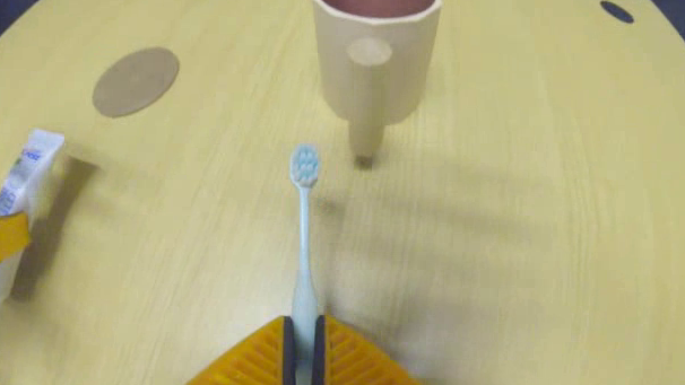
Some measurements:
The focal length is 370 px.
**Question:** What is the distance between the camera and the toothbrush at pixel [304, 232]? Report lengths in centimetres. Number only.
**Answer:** 16.0

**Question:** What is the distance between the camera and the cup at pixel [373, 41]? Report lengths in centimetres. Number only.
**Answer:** 15.3

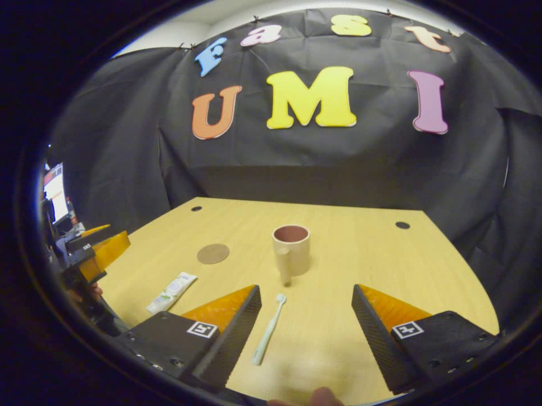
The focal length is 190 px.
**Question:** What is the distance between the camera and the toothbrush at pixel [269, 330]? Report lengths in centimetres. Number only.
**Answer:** 21.7

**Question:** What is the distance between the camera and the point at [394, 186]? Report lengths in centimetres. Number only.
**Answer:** 56.3

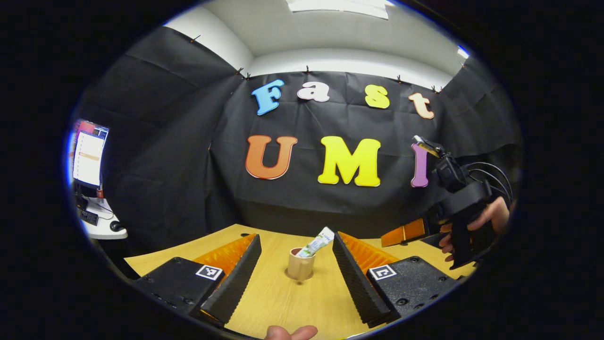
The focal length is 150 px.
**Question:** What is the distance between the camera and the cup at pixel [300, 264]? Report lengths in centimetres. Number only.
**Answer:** 34.7

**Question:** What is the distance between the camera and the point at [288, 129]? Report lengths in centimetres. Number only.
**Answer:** 89.8

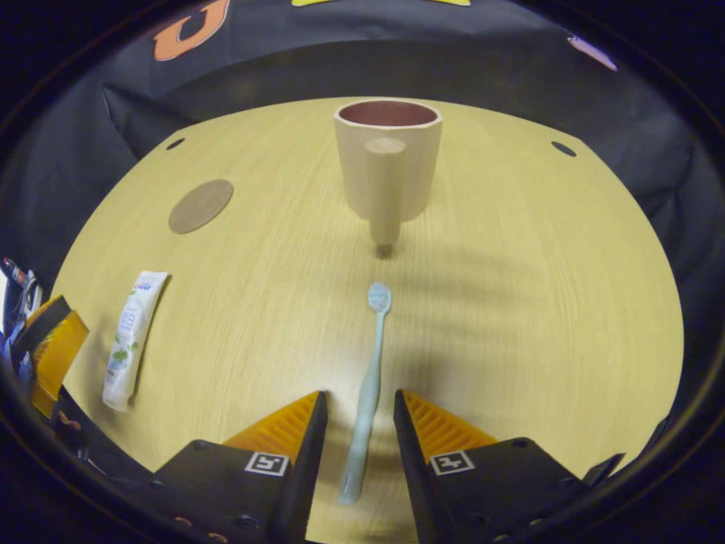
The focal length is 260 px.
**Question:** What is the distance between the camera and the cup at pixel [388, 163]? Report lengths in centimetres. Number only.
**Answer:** 10.9

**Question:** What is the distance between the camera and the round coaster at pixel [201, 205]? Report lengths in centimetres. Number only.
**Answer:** 24.3

